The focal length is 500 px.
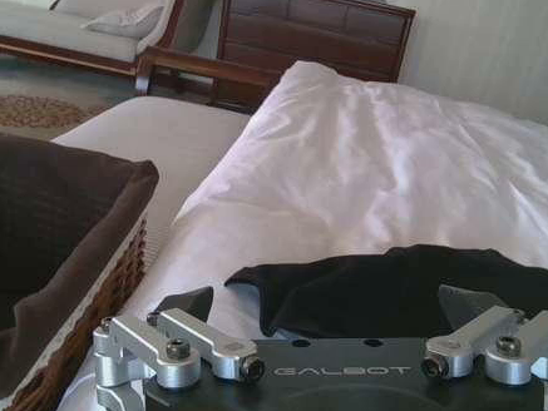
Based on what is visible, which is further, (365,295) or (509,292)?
(509,292)

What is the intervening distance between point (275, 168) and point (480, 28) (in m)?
3.124

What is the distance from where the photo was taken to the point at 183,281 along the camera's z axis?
1.220 ft

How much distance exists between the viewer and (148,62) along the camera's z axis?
1631 mm

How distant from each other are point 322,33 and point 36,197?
8.658ft

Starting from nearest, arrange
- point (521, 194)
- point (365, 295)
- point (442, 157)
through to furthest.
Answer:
point (365, 295)
point (521, 194)
point (442, 157)

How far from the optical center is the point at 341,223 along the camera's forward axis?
58.9 cm

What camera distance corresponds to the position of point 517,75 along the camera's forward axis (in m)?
3.299

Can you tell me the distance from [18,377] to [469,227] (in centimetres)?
54.4

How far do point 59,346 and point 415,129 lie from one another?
895 mm

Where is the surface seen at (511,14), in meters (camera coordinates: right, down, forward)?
(1.582, -1.277, 3.150)

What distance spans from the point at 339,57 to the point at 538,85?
1.499 m

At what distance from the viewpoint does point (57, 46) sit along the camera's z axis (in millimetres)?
2820

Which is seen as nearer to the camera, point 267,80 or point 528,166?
point 528,166

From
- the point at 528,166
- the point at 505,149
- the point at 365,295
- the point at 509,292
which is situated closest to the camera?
the point at 365,295

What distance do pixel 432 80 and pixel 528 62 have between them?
0.663m

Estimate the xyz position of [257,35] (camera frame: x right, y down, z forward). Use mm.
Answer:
(-97, -1025, 2944)

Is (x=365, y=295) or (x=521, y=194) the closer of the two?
(x=365, y=295)

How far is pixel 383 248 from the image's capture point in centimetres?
54.6

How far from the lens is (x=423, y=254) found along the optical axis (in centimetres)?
50.6

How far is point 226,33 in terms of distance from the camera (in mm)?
2960

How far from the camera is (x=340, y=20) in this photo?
2.867m

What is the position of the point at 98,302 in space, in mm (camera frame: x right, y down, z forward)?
(-142, 79, 413)
